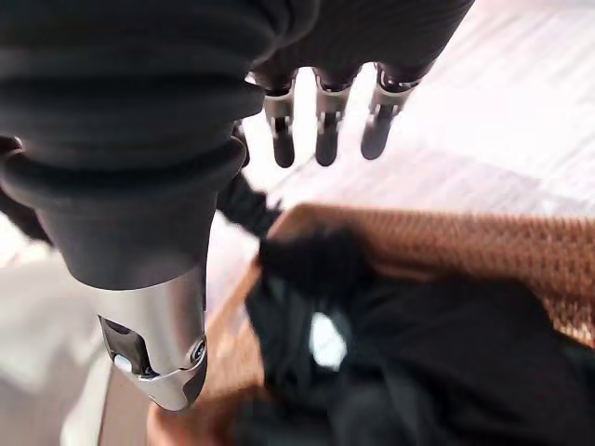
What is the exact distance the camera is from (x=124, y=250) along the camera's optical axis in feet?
0.190

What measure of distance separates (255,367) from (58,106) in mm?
364

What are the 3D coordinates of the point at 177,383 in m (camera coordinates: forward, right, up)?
(0.089, -0.032, -0.044)

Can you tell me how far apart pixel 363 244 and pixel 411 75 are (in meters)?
0.247

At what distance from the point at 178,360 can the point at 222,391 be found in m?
0.293

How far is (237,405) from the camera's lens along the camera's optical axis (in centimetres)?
33.1

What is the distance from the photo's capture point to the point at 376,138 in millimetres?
163

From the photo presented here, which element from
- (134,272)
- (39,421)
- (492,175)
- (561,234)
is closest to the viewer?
(134,272)

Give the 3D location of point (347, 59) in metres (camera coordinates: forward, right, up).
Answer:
(0.085, 0.018, 0.051)

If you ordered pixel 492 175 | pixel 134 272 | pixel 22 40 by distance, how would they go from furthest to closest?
1. pixel 492 175
2. pixel 134 272
3. pixel 22 40

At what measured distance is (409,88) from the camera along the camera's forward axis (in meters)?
0.119

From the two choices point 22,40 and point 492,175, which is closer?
point 22,40

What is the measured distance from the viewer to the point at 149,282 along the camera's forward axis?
0.065m

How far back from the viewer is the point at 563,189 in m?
0.523

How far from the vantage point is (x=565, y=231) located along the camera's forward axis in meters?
0.204

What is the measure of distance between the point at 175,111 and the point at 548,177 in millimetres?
727

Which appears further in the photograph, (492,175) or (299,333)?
(492,175)

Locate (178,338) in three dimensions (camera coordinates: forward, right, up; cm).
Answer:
(8.1, -2.9, -2.8)

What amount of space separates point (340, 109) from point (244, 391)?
32.3cm

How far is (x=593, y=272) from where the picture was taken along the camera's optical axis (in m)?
0.208

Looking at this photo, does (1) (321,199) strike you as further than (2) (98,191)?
Yes

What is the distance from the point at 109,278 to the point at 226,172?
0.109 ft

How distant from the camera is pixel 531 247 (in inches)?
8.80
